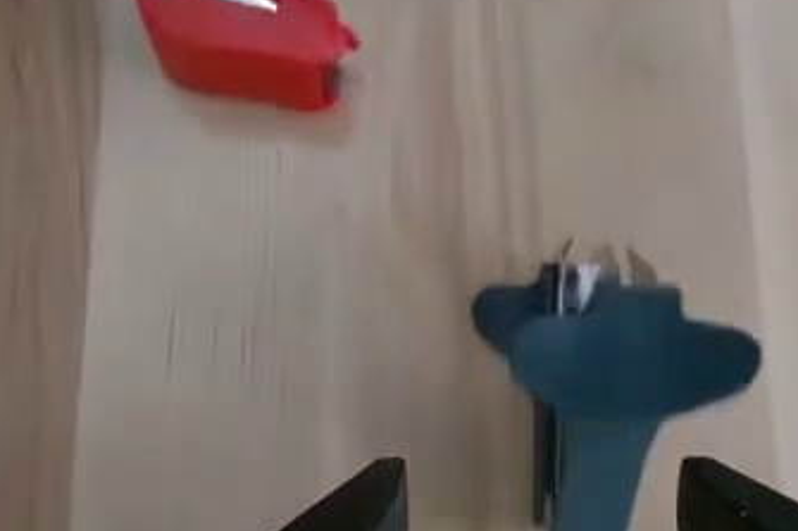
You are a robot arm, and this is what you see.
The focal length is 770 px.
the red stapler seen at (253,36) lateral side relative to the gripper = left
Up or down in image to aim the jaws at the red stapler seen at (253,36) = up
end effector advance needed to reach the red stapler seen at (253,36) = 59mm
